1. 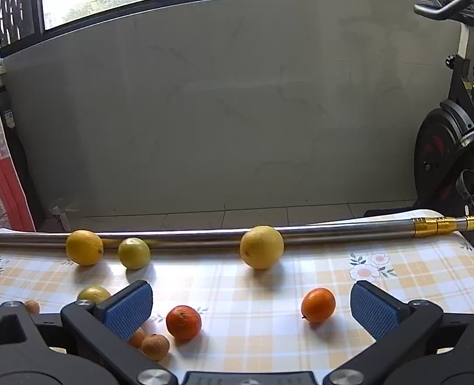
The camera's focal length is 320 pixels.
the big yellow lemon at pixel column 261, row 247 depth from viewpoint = 0.4 m
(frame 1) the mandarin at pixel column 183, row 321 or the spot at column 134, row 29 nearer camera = The mandarin at pixel column 183, row 321
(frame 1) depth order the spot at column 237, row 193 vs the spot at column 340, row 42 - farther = The spot at column 237, row 193
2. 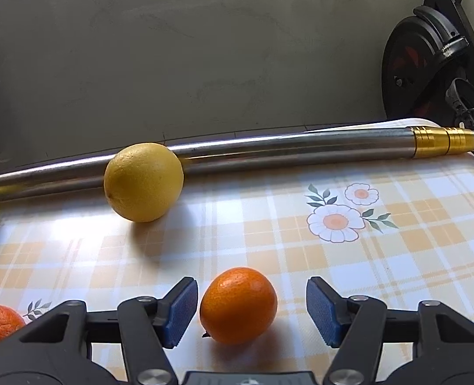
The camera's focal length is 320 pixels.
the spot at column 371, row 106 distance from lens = 1.3 m
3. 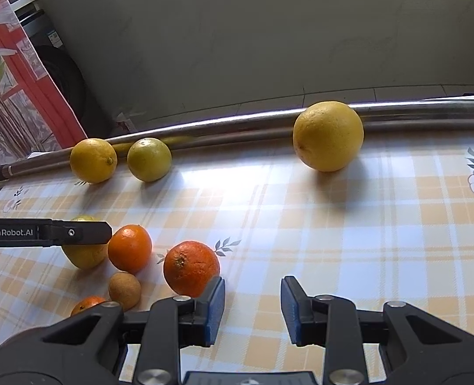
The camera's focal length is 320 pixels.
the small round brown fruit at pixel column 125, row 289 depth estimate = 0.2 m
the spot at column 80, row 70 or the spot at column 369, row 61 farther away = The spot at column 80, row 70
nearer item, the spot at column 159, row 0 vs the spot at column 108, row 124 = The spot at column 159, row 0
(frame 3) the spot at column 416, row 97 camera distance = 1.1 m
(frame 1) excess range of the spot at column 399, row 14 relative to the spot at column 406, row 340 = 1.1 m
